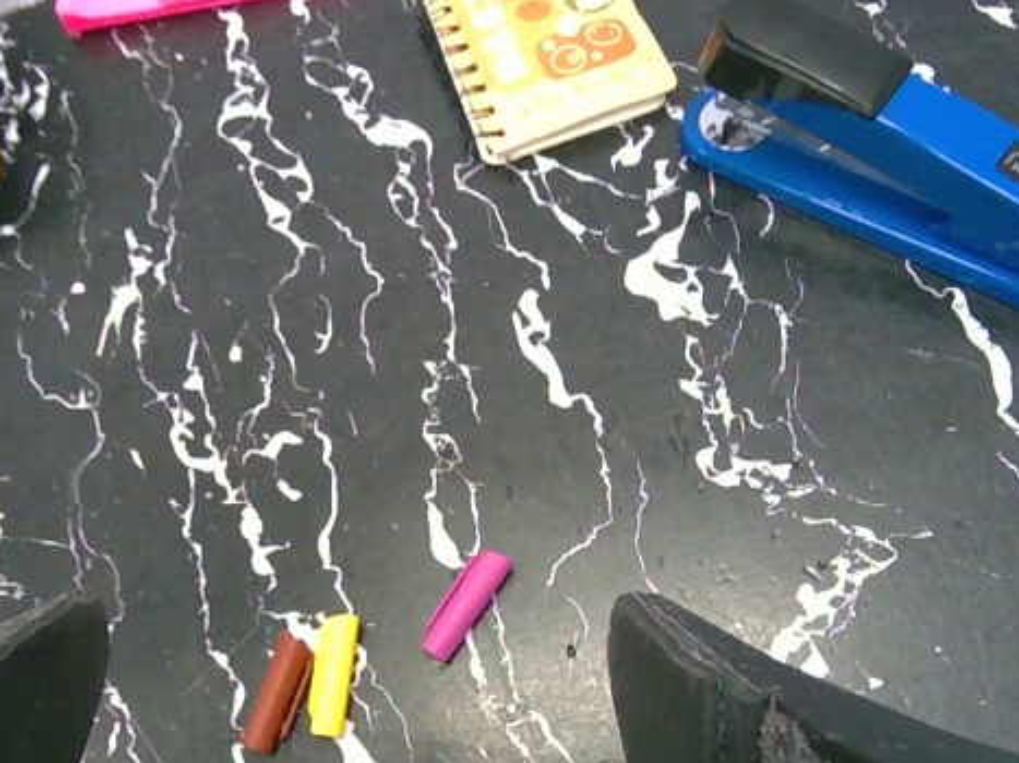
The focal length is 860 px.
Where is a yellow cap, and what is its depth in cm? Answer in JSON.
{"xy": [332, 674], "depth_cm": 29.5}
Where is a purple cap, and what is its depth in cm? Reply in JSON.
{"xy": [465, 604], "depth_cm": 29.3}
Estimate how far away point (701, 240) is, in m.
0.327
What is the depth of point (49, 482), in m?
0.357
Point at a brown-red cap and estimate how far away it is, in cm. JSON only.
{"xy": [276, 692], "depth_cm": 29.7}
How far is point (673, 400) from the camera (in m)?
0.310
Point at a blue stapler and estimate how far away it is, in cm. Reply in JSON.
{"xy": [893, 144], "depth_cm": 27.7}
